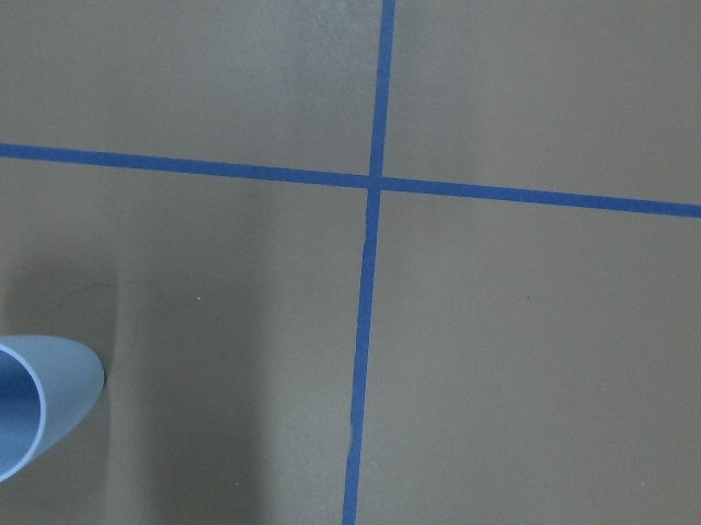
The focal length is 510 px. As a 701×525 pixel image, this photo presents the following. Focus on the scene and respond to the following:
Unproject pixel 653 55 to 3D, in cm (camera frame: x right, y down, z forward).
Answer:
(24.4, -16.6, 40.6)

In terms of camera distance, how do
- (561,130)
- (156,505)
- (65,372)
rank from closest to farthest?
(65,372)
(156,505)
(561,130)

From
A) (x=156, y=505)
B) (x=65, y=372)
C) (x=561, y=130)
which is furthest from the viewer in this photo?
(x=561, y=130)

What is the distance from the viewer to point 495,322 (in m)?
0.392

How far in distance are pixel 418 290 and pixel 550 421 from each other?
0.145 m

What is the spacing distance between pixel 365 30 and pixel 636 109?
8.90 inches

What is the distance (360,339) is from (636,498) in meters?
0.251

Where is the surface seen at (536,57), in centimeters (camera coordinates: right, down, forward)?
(14.7, -16.2, 40.1)

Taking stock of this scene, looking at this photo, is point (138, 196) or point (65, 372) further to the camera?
point (138, 196)

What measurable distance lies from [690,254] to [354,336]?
277 millimetres

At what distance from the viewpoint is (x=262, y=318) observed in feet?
1.253

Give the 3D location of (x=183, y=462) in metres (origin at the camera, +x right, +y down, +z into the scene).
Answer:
(-0.124, 0.150, 0.376)

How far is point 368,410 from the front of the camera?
0.385 metres

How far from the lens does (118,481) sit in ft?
1.222

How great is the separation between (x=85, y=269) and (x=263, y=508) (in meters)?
0.222

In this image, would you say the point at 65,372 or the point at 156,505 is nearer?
the point at 65,372

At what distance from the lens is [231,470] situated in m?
0.377

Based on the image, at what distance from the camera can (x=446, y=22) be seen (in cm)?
39.7

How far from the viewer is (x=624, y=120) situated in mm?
403

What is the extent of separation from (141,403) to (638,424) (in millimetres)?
383

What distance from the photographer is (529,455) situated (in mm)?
391

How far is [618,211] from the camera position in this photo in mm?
401
